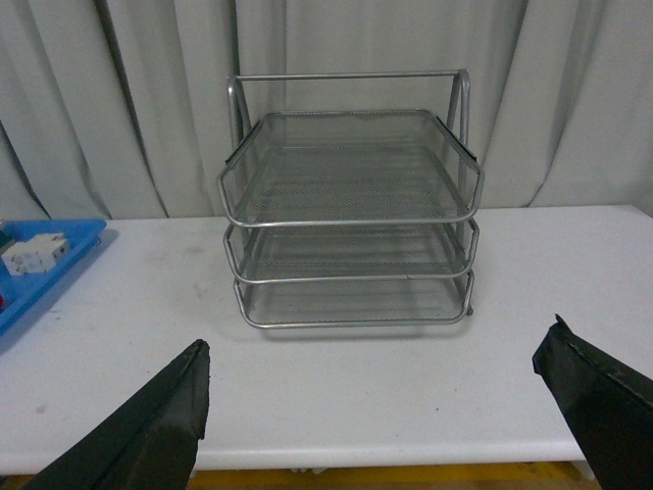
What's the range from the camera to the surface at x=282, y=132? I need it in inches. That's 26.6in.
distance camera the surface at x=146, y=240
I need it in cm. Close to 71.4cm.
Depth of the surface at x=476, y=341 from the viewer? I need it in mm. 476mm, roughly.
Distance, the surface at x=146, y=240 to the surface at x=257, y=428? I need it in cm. It's about 45.4cm.
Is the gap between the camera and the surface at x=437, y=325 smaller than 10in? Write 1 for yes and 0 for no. 0
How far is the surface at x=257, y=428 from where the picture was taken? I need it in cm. It's roughly 38.7cm from the lens.
